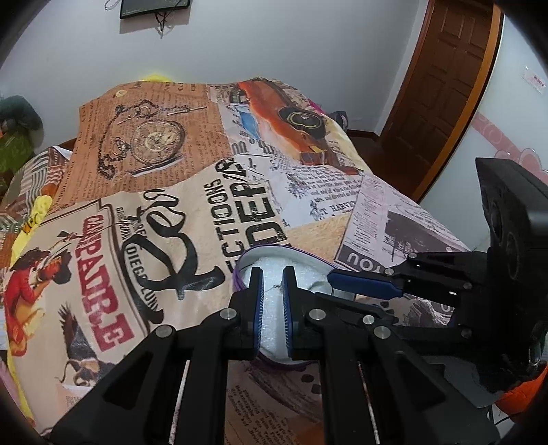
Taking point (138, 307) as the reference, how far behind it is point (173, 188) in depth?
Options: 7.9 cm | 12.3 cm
12.3 cm

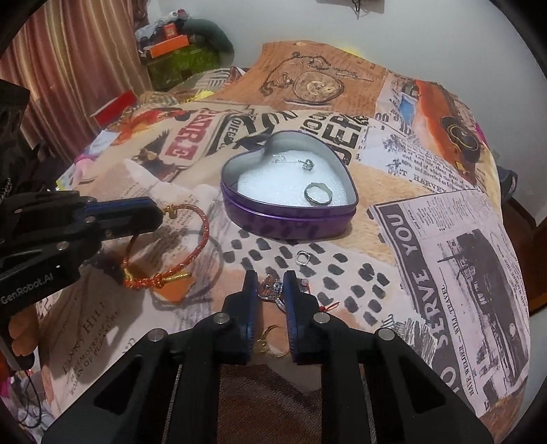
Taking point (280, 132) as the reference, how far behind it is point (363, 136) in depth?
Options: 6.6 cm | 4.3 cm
4.3 cm

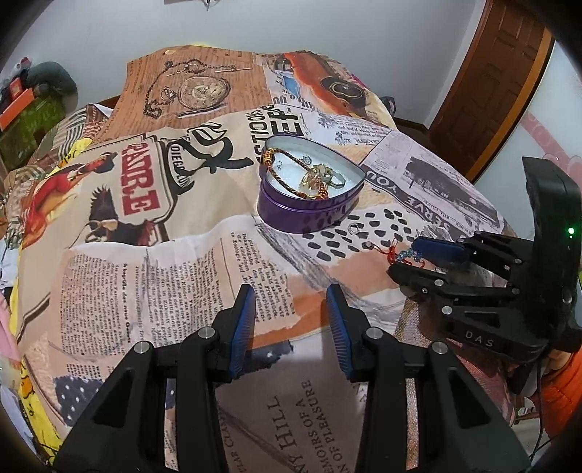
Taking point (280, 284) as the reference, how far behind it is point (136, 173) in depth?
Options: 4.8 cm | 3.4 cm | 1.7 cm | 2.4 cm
4.8 cm

